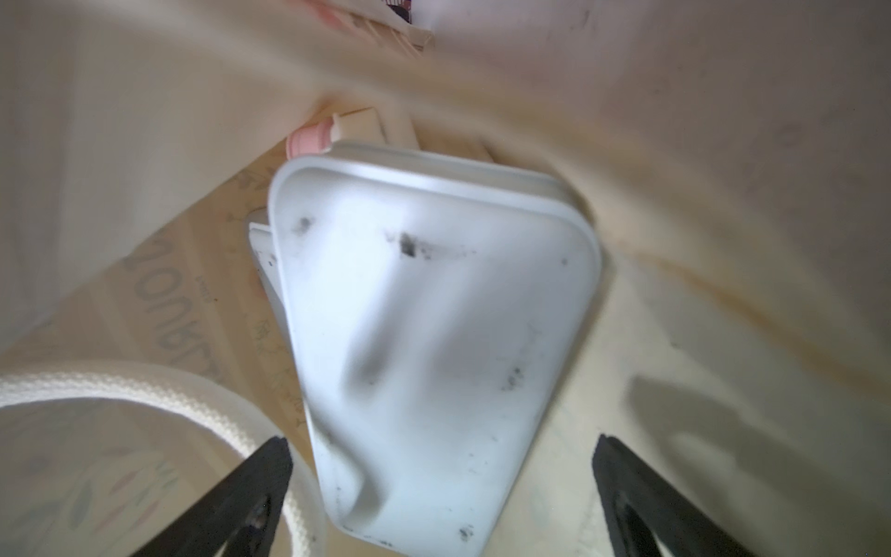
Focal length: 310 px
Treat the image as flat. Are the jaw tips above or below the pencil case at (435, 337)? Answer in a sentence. In the image, the jaw tips are below the pencil case at (435, 337).
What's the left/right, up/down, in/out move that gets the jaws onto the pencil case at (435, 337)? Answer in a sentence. Measured from the fingertips in the gripper frame, the pencil case at (435, 337) lies 0.1 inches left, 1.1 inches up and 0.7 inches forward.
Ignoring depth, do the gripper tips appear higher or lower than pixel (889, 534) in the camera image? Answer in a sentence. In the camera image, the gripper tips appear higher than pixel (889, 534).
